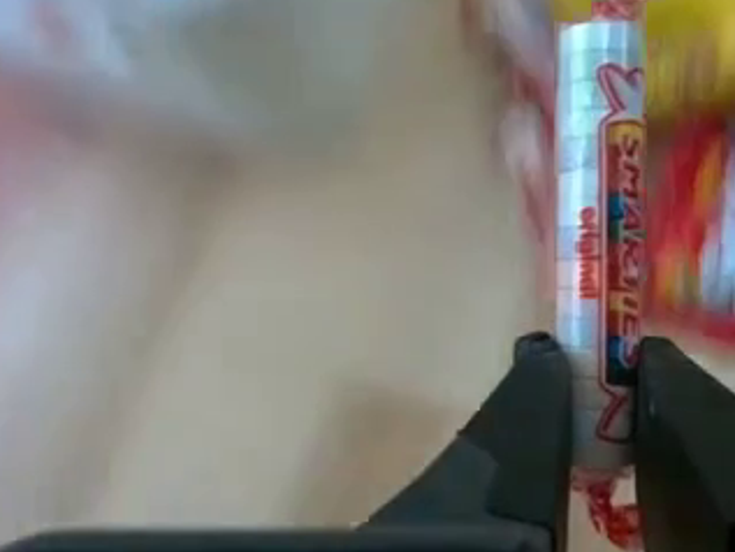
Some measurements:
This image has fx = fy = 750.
For the spot at <332, 270> and the spot at <645, 504>, how much farther from the camera is the first? Tell me briefly.
Something like 12.3 cm.
what depth is the spot at <351, 372> at
Tell me briefly.
Estimated at 20.0 cm.
distance camera the spot at <59, 73>
Tell me briefly.
Depth: 22.5 cm.
The spot at <566, 279> is it farther from camera than the spot at <177, 360>? (yes/no)
no
dist the spot at <59, 73> to the spot at <645, 504>? Tell me briefly.
~19.9 cm
Taking 10 cm as the threshold, is the spot at <546, 249> beyond it from the camera? (yes/no)
yes
